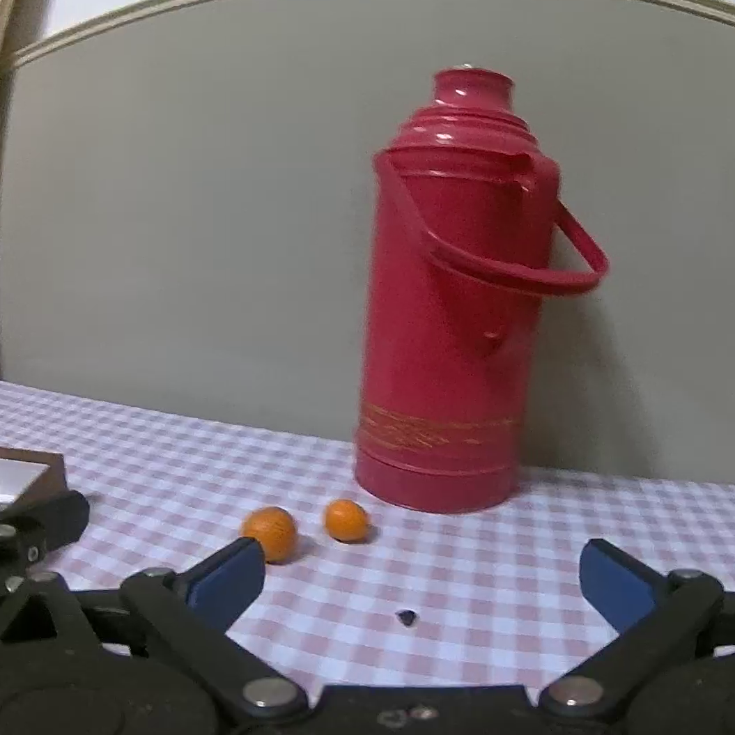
The horizontal direction the glossy red flask must move in the image to reach the smaller orange at 346,521 is left.
Along the image's vertical axis, the smaller orange at 346,521 is displaced from the glossy red flask in this direction: down.
